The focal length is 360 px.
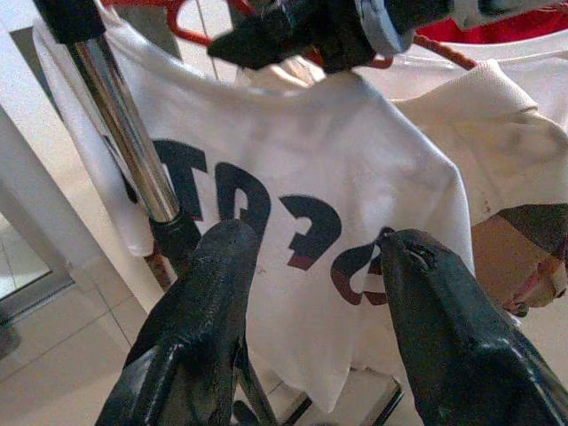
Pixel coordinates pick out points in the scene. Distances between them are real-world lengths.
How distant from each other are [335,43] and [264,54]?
0.144ft

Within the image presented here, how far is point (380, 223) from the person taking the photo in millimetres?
276

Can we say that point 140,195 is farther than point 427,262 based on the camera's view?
Yes

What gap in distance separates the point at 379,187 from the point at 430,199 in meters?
0.04

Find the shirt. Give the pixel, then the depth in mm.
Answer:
(292, 150), 274 mm

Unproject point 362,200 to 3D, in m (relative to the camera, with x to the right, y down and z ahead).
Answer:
(0.055, -0.010, 0.267)

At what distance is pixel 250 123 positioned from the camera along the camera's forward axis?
27.3 cm

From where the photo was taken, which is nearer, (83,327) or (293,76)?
(293,76)

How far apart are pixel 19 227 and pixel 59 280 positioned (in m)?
0.23

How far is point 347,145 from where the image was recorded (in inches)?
9.79

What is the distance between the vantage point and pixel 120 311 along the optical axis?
3.352 feet

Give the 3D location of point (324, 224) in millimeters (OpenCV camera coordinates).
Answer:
(31, 9, 308)

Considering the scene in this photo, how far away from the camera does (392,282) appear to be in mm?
95

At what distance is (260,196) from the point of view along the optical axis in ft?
1.04

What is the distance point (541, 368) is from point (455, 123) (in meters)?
0.24

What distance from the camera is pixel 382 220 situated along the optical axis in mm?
274

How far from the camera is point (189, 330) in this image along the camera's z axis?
0.198ft

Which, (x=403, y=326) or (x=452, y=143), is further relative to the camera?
(x=452, y=143)
